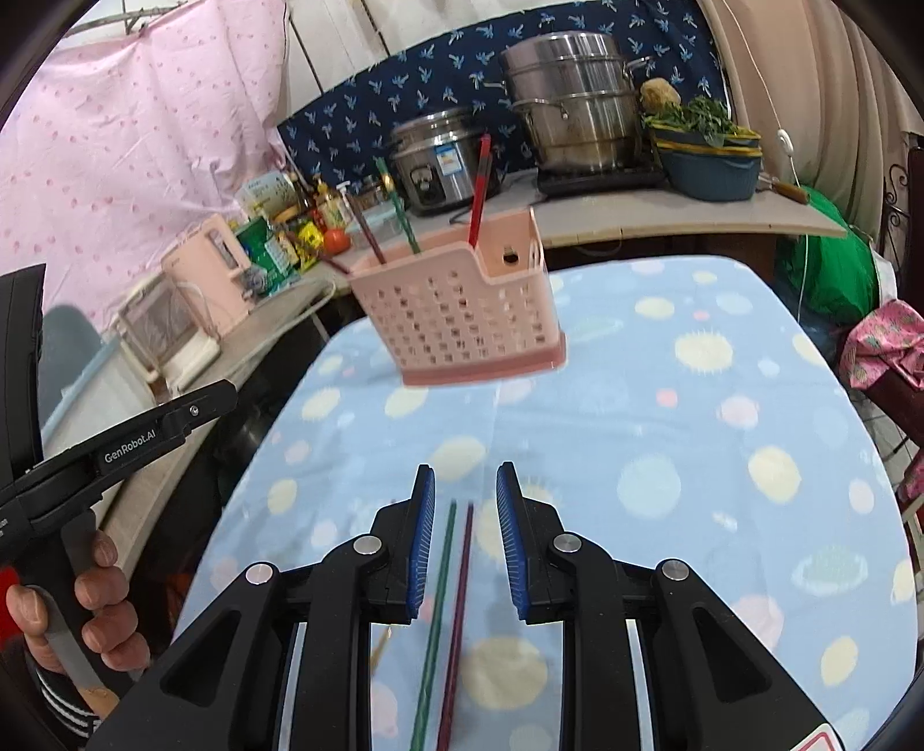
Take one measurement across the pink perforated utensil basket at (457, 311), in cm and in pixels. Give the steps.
Physical size ≈ 15.8 cm
Edges: (438, 231), (475, 381)
Apparent size = √((475 - 438)² + (381 - 231)²) = 154 px
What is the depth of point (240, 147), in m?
0.783
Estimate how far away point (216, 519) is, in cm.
63.1
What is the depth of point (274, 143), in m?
0.914
